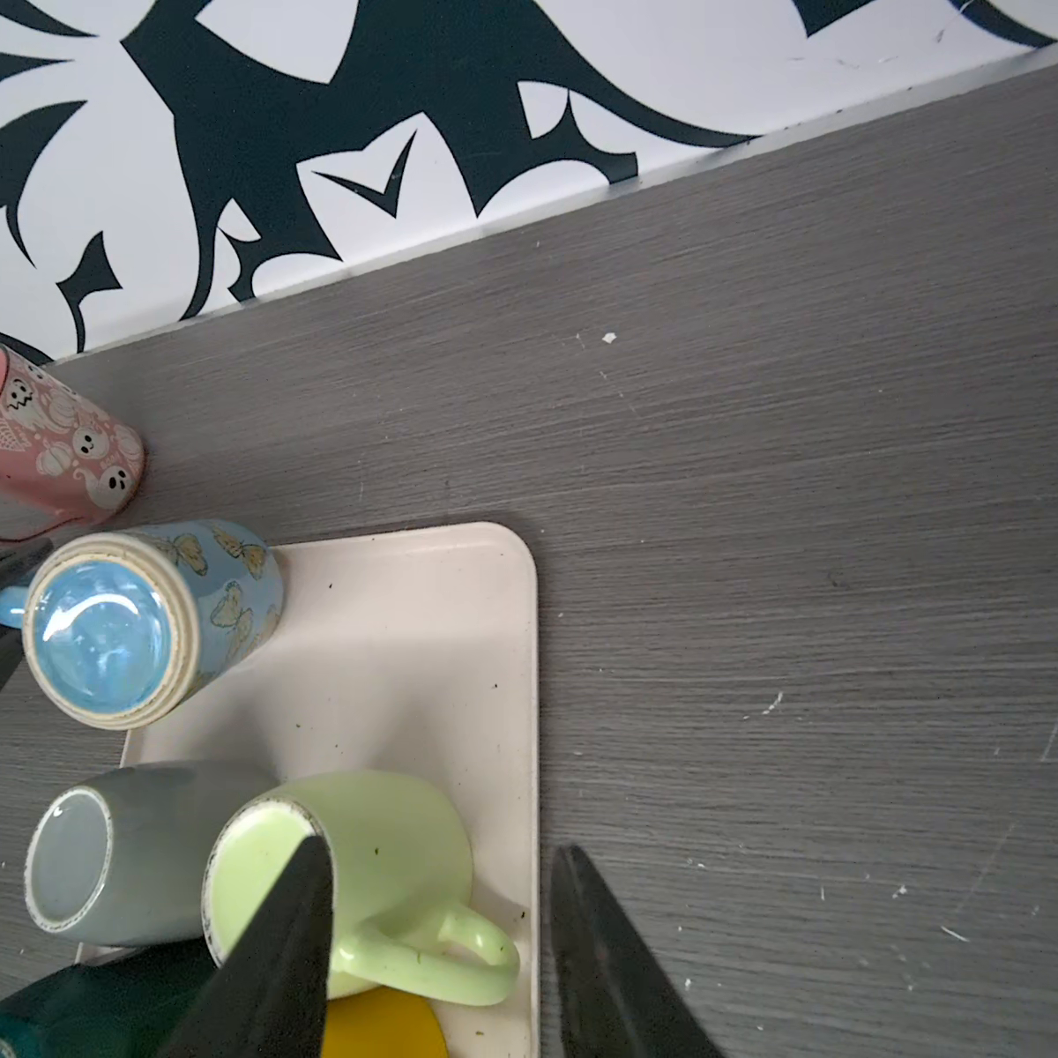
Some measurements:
Give me the width of the pale blue butterfly-printed ceramic mug at column 110, row 623, please. A rough figure will do. Reply in plain English.
=> From the image, the width of the pale blue butterfly-printed ceramic mug at column 110, row 623 is estimated at 0.08 metres.
What depth would a depth sensor at the camera report for the pink ghost-patterned ceramic mug at column 35, row 439? A rough figure will do. Reply in plain English.
=> Relative to the camera, the pink ghost-patterned ceramic mug at column 35, row 439 sits at a depth of 0.41 metres.
So how far away from us is the lime-green ceramic mug at column 394, row 853 in this picture? A rough figure will do. Reply in plain English.
=> The camera sees the lime-green ceramic mug at column 394, row 853 at a depth of 0.23 metres.
What distance is the grey ceramic mug at column 129, row 853 from the camera at? A rough figure will do. Reply in plain English.
=> The camera is separated from the grey ceramic mug at column 129, row 853 by 0.25 metres.
What's the length of the vector from the pink ghost-patterned ceramic mug at column 35, row 439 to the lime-green ceramic mug at column 394, row 853? A rough figure will do. Reply in plain English.
=> Straight-line distance, the pink ghost-patterned ceramic mug at column 35, row 439 to the lime-green ceramic mug at column 394, row 853: 0.36 metres.
